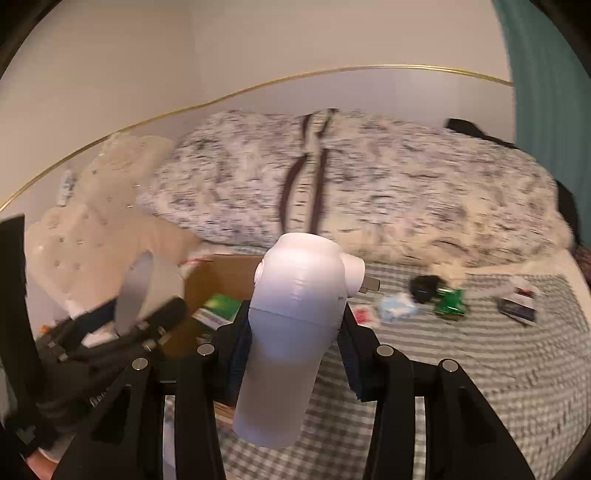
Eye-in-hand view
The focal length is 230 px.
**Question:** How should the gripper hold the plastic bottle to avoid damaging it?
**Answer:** Grip its sides gently, without squeezing hard.

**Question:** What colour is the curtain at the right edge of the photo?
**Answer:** The curtain is teal.

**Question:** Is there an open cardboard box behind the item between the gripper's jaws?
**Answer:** Yes, there is.

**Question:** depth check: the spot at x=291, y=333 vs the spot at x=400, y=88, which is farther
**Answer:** The spot at x=400, y=88

